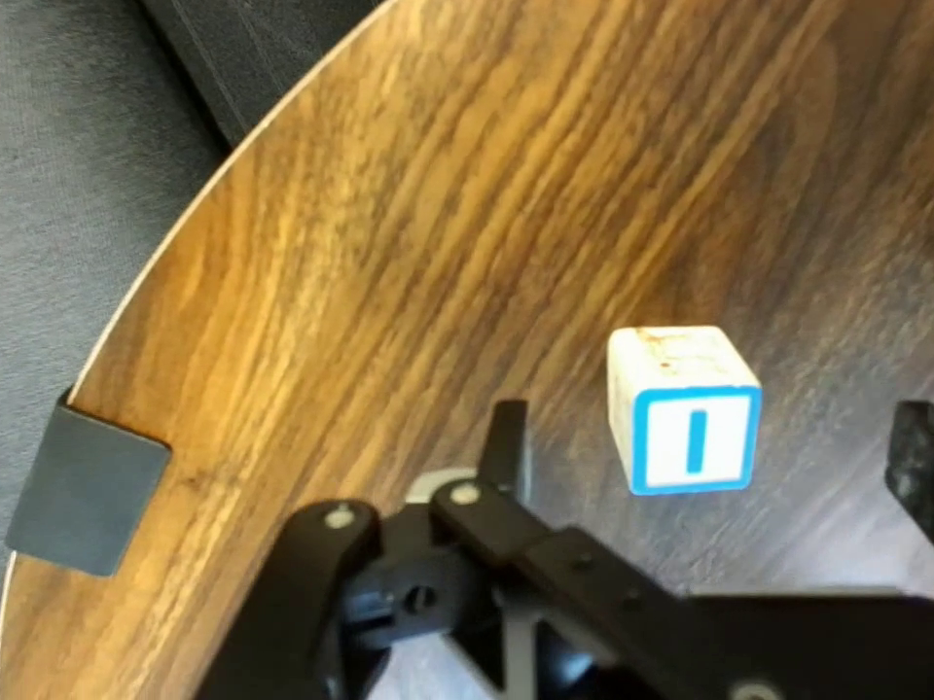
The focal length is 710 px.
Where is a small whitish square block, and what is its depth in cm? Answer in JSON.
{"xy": [683, 385], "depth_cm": 15.6}
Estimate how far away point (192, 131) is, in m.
0.945
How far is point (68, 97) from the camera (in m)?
0.767
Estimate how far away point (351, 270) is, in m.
0.166
